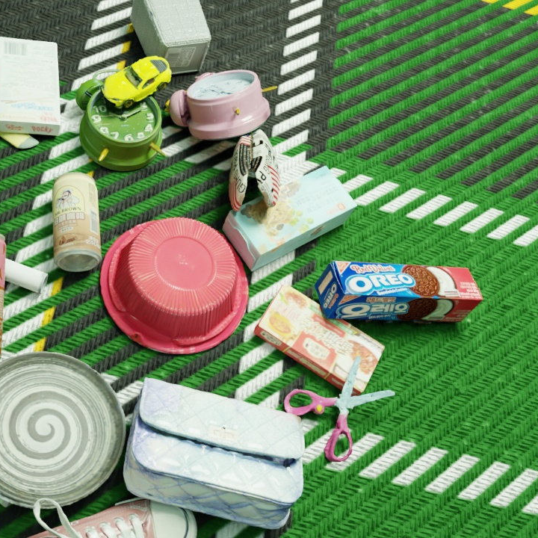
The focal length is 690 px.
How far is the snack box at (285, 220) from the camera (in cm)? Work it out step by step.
Edges: (232, 245), (345, 189)
Actual size ~ 17.0 cm
Size in the image = sqrt((345 - 232)**2 + (245 - 189)**2) = 126 px
Depth = focal length * actual size / size in the image = 690 * 17.0 / 126 = 93.1 cm
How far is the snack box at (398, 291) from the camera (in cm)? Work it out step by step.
Edges: (314, 288), (482, 295)
Actual size ~ 21.8 cm
Size in the image = sqrt((482 - 314)**2 + (295 - 288)**2) = 168 px
Depth = focal length * actual size / size in the image = 690 * 21.8 / 168 = 89.5 cm
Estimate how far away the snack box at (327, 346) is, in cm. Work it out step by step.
Edges: (267, 306), (372, 374)
Actual size ~ 15.8 cm
Size in the image = sqrt((372 - 267)**2 + (374 - 306)**2) = 125 px
Depth = focal length * actual size / size in the image = 690 * 15.8 / 125 = 87.2 cm
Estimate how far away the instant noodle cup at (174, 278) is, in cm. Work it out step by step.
Edges: (100, 285), (248, 285)
Actual size ~ 18.5 cm
Size in the image = 248 - 100 = 148 px
Depth = focal length * actual size / size in the image = 690 * 18.5 / 148 = 86.2 cm
